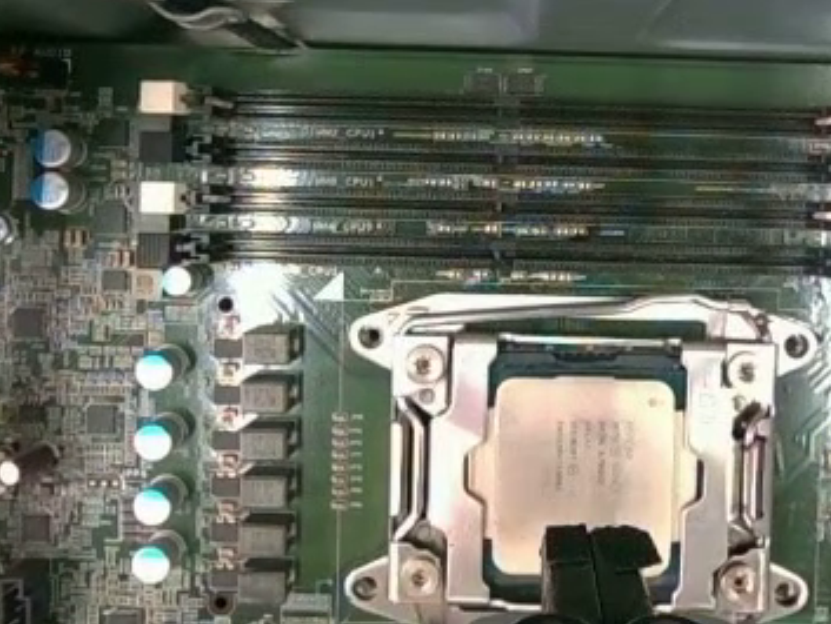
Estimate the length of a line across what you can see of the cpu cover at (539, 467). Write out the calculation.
Actual size ≈ 8.2 cm
Opposite edges: (391, 467), (770, 467)
Apparent size = 770 - 391 = 379 px
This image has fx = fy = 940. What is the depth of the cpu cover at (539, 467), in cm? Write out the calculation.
Distance = focal length · actual size / apparent size = 940 · 8.2 / 379 = 20.3 cm
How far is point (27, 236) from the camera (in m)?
0.203
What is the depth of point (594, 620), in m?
0.120
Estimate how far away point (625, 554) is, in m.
0.145
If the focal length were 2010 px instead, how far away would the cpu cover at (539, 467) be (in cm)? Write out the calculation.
Distance = focal length · actual size / apparent size = 2010 · 8.2 / 379 = 43.5 cm
